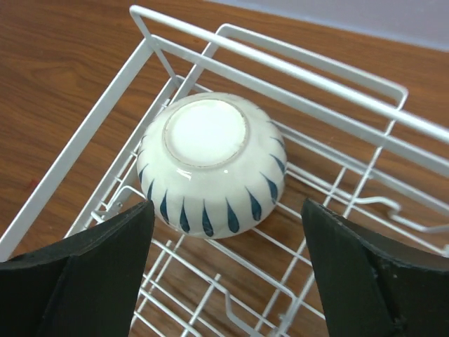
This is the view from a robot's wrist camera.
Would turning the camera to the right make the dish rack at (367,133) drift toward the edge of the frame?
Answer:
No.
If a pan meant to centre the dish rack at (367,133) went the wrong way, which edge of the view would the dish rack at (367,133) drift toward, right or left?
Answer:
Right.
